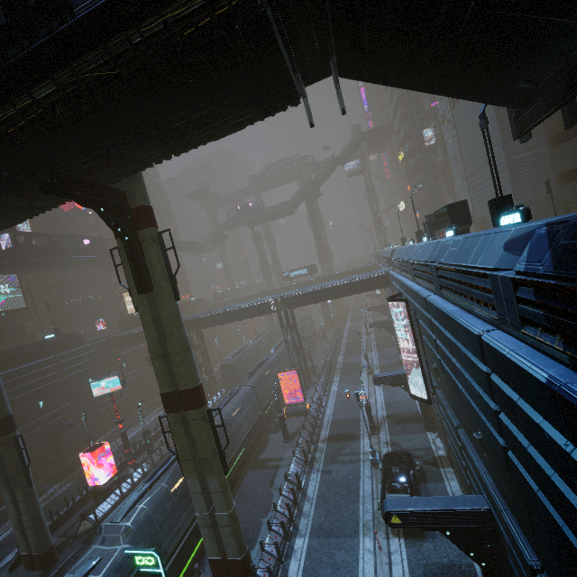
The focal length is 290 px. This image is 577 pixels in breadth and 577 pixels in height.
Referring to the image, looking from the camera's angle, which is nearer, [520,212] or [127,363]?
[520,212]

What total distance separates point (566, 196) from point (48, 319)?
6886cm

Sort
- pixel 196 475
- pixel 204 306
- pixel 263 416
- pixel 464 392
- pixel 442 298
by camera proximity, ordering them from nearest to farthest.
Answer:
pixel 464 392
pixel 442 298
pixel 196 475
pixel 263 416
pixel 204 306

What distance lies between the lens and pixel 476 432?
33.5 feet

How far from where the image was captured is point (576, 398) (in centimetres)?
371

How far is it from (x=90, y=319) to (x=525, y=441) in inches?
2380

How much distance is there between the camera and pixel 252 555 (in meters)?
15.7

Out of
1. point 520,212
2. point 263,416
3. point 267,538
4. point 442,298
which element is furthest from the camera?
point 263,416

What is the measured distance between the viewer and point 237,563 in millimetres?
14461

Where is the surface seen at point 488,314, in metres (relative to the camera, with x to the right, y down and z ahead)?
(4.88, 0.63, 7.05)

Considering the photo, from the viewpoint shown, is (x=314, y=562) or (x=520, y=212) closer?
(x=520, y=212)

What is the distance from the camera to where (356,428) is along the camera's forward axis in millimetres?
24844

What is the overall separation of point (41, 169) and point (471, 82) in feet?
46.7

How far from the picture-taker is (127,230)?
13.2 meters

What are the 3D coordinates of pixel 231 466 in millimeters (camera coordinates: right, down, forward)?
(-4207, 13086, 21203)

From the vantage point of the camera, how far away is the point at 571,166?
21797mm

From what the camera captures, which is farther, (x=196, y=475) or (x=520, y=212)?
(x=196, y=475)

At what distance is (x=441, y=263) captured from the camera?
1072 cm

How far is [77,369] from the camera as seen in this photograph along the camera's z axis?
36531mm

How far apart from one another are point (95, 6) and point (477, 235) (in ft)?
35.3

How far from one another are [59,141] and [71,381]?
3679 cm

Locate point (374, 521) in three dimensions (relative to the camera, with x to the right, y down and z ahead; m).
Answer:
(4.75, 12.86, 15.91)

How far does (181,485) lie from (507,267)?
827 inches
